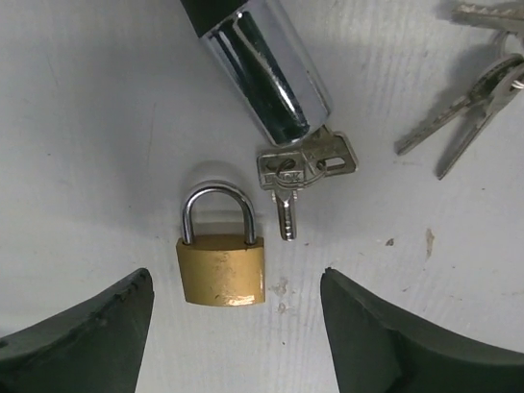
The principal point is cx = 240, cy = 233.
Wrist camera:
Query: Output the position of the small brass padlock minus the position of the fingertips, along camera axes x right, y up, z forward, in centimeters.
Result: (-0.7, 0.4, 0.7)
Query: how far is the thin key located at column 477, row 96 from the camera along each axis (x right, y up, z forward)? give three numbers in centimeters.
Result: (7.6, 4.4, 11.9)
